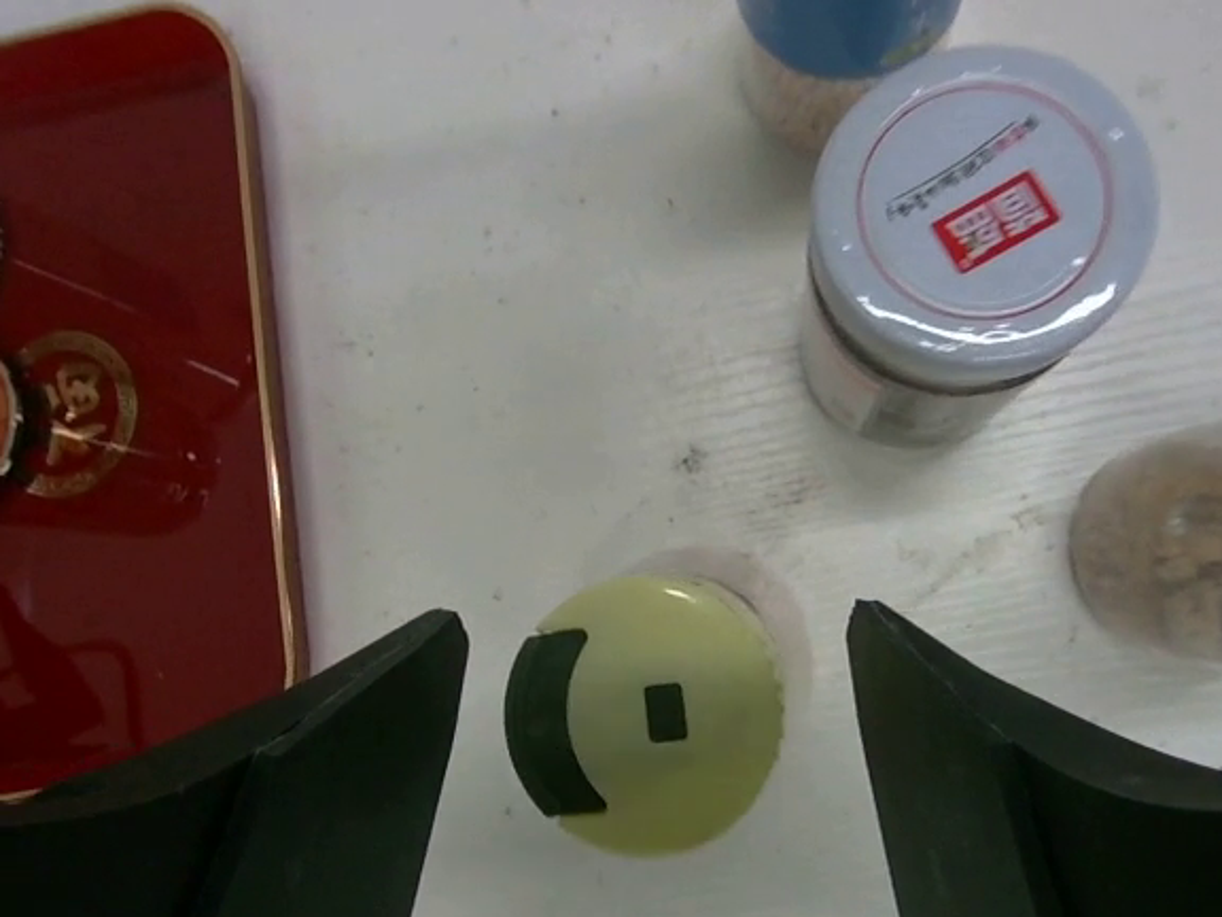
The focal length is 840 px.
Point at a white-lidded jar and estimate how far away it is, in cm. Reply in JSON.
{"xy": [987, 196], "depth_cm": 14.9}
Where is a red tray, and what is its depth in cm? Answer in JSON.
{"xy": [149, 567], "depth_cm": 26.5}
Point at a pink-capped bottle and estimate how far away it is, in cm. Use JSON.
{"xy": [1214, 535], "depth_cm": 17.0}
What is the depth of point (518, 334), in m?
0.26
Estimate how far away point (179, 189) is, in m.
0.28
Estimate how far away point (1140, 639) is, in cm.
21.9
